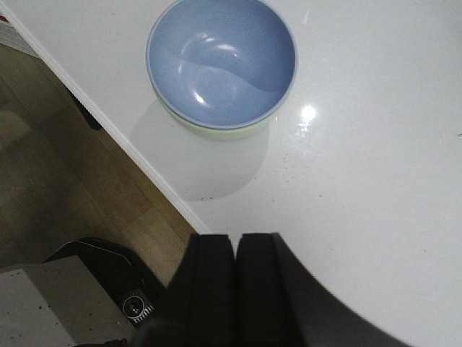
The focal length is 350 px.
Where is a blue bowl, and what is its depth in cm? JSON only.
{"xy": [220, 56], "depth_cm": 37.5}
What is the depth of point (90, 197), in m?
1.121
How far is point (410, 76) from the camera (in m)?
0.409
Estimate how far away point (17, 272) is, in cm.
65.0
